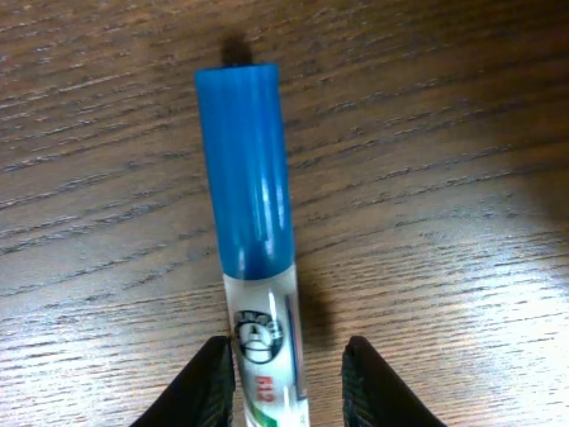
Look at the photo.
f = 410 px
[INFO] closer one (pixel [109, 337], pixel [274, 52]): pixel [274, 52]
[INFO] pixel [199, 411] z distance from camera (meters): 0.06
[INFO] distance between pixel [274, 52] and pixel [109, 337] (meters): 0.08
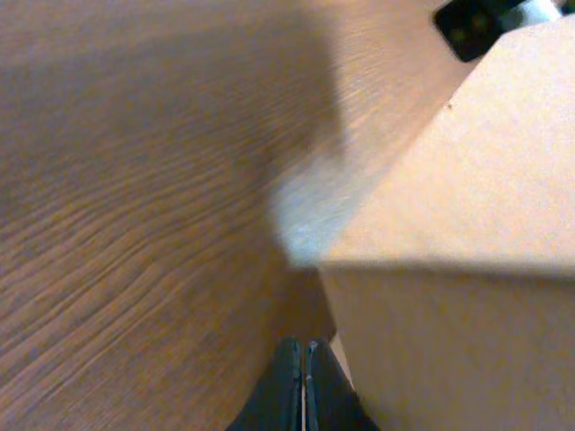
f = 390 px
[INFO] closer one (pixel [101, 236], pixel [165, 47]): pixel [101, 236]
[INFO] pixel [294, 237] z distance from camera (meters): 0.24
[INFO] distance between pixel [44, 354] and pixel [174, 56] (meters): 0.14
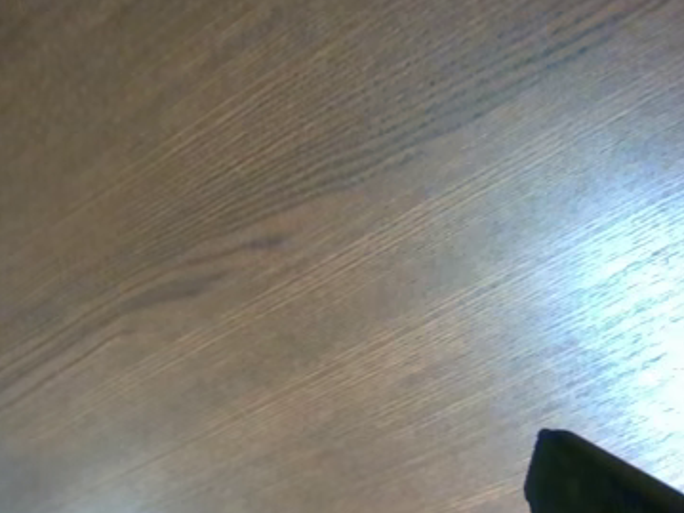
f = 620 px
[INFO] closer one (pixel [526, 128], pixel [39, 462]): pixel [526, 128]
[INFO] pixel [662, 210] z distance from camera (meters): 0.31
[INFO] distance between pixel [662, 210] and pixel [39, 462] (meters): 0.36
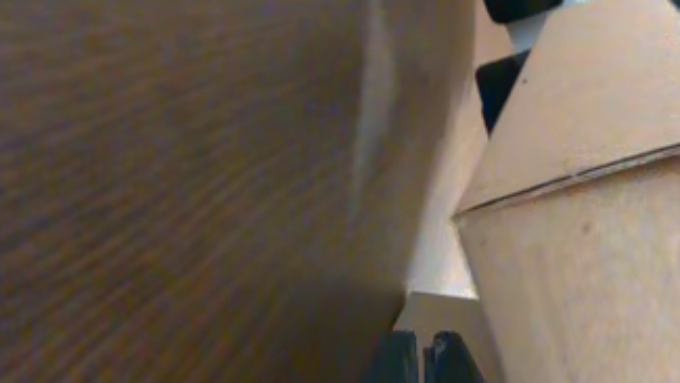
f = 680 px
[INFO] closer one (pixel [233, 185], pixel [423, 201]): pixel [233, 185]
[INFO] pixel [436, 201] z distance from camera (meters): 0.36
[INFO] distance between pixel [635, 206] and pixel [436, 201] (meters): 0.28
